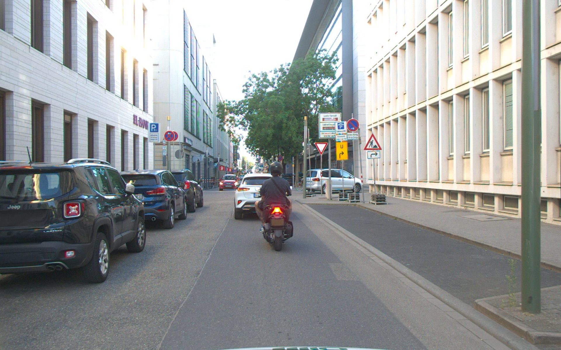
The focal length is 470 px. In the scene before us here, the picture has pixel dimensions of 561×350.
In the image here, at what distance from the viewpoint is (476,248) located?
931 centimetres

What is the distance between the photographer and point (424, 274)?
716 cm

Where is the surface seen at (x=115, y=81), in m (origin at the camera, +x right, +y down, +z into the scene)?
(-8.16, -4.17, 22.71)

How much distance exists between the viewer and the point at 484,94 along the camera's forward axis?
1530 centimetres

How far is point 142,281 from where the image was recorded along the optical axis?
6805 millimetres

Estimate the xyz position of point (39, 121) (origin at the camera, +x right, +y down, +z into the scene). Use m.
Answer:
(-7.99, -1.57, 15.34)

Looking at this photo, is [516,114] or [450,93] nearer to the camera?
[516,114]

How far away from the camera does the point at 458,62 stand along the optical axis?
1670cm

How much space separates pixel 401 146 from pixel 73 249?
19272 millimetres

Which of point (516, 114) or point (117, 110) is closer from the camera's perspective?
point (516, 114)

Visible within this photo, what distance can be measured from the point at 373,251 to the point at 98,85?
1532 centimetres

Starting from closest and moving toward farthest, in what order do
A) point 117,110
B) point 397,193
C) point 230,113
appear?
point 117,110 → point 397,193 → point 230,113

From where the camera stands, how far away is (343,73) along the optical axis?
50.3 metres

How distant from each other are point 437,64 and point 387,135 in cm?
693

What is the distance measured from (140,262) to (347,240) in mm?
4974

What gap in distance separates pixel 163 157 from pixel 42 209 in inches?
1495

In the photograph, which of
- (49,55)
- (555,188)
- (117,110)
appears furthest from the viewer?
(117,110)

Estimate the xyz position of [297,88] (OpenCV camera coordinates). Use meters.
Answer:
(1.09, -7.29, 43.09)

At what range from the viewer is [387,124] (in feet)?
84.6

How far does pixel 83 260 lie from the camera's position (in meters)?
6.10

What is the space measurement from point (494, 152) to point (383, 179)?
12.5 meters

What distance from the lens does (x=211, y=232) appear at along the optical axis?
39.9 ft

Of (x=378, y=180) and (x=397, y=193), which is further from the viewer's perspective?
(x=378, y=180)
